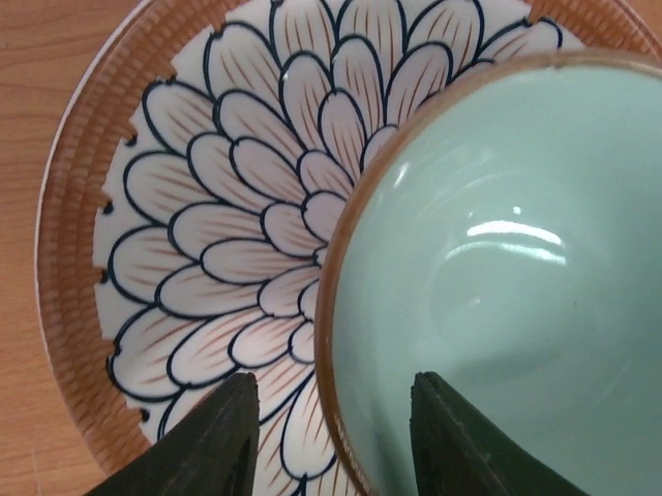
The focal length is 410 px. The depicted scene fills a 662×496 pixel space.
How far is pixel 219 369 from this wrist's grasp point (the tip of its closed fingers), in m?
0.055

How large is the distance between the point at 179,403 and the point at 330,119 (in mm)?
107

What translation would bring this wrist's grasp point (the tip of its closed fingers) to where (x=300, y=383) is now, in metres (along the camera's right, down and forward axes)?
(-0.011, 0.012, 0.047)

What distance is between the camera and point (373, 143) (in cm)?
14.4

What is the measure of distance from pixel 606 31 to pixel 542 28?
0.062 feet

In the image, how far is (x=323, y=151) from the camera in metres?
0.142

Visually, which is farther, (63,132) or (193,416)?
(63,132)

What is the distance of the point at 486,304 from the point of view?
0.446 feet

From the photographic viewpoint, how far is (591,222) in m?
0.124

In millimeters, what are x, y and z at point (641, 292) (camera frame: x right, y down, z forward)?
(99, 14, 127)

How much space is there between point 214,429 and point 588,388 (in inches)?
4.98

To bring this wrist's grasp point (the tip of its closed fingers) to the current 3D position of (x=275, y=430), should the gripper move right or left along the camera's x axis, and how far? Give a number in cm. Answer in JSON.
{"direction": "left", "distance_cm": 1.9}

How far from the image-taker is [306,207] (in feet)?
0.467

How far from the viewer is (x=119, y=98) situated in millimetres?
113

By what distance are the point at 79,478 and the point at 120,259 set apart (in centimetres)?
12.2

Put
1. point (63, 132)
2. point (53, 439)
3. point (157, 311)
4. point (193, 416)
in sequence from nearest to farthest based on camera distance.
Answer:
point (193, 416) → point (63, 132) → point (157, 311) → point (53, 439)

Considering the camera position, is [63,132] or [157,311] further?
[157,311]

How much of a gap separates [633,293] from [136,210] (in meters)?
0.159

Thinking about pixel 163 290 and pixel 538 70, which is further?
pixel 163 290

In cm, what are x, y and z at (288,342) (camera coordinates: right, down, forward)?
(-1.4, 3.3, 14.2)

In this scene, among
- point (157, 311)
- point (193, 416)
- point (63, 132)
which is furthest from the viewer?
point (157, 311)

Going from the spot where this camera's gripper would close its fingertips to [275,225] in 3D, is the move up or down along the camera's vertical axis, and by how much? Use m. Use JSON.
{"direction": "up", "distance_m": 0.043}

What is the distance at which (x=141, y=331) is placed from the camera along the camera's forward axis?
124 millimetres

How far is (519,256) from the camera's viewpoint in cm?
13.3

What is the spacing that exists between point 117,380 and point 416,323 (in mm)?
92

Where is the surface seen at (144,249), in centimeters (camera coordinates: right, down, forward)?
(-5.7, 0.0, 12.6)

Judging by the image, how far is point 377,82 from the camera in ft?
0.466
